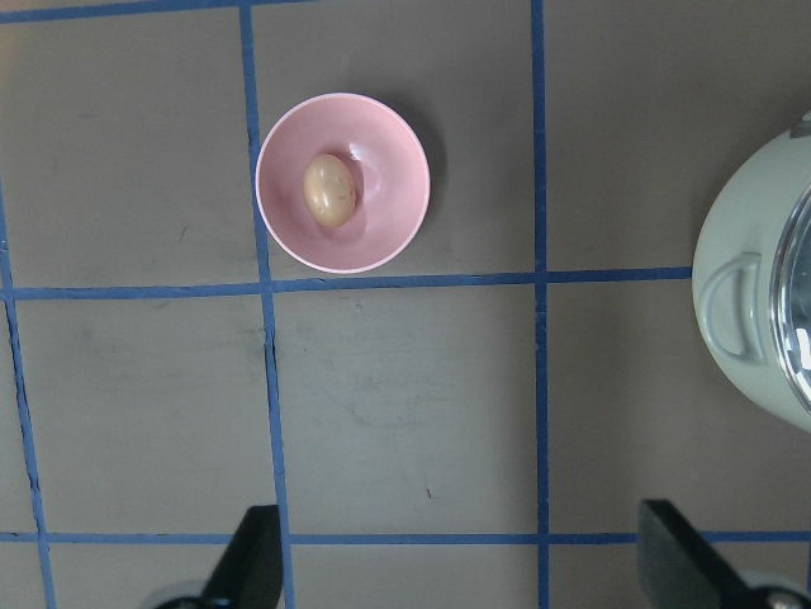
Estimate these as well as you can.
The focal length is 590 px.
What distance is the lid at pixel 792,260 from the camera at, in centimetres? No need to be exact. About 36 centimetres.
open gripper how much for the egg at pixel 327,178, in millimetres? 41 millimetres, roughly.
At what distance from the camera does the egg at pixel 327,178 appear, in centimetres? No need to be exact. 46 centimetres or so.
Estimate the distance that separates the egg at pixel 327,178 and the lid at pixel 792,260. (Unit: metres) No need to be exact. The distance is about 0.33 metres.
